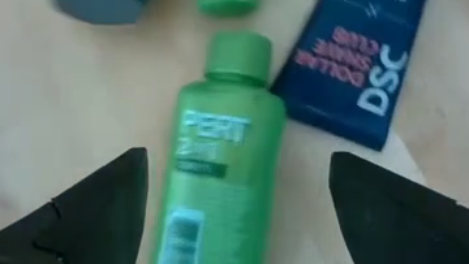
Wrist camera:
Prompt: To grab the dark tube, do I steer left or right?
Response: right

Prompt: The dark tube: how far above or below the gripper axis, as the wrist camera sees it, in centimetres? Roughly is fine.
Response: 3 up

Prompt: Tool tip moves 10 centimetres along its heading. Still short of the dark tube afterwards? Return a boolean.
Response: false

